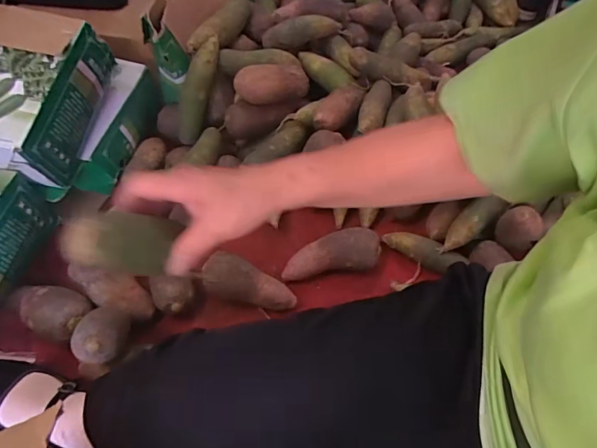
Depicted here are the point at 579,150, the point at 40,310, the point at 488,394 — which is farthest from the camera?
the point at 40,310

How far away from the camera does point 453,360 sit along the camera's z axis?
0.350 metres

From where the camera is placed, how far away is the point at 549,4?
1.283 m

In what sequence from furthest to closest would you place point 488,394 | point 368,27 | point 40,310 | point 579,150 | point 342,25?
point 368,27, point 342,25, point 40,310, point 488,394, point 579,150

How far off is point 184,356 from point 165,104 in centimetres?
77.8

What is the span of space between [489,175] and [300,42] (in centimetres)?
78.0

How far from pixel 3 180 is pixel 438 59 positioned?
103.1 centimetres

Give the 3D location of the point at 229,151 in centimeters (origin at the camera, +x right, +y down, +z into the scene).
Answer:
(-15.7, -16.5, 98.0)

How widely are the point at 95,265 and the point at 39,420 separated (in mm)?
156

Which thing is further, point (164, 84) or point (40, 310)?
point (164, 84)

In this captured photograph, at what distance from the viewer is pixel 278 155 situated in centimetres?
83.6

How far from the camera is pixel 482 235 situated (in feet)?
2.635

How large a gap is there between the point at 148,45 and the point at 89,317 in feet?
1.909

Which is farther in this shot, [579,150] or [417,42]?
[417,42]

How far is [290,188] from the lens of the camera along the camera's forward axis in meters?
0.352

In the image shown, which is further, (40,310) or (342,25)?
(342,25)

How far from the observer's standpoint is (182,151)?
89.2 cm

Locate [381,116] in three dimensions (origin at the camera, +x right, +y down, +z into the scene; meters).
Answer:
(0.164, -0.213, 0.842)

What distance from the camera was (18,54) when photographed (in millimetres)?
731

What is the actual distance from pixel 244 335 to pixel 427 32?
3.677ft

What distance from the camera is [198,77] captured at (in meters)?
0.867

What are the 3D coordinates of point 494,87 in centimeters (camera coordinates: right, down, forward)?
(14.3, -9.9, 30.8)

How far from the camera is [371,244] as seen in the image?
796 millimetres
